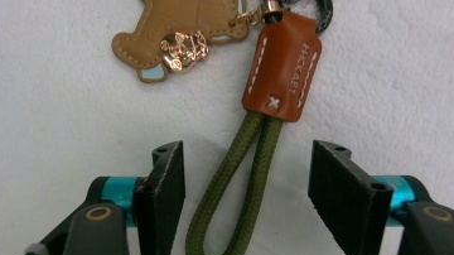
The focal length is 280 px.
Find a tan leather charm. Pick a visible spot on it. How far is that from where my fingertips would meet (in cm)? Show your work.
Where the fingertips would meet: at (241, 167), depth ≈ 11.2 cm
Tan leather charm: at (289, 47), depth ≈ 9.9 cm
Ahead = object depth - fingertip depth = 9.9 - 11.2 = -1.3 cm
Right of the fingertips ≈ 1.6 cm
Down from the fingertips ≈ -4.4 cm
Distance = √(ahead² + right² + down²) = √((-1.3)² + 1.6² + (-4.4)²) = 4.9 cm
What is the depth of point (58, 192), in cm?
11.8
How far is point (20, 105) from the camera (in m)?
0.118
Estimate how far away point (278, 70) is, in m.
0.099
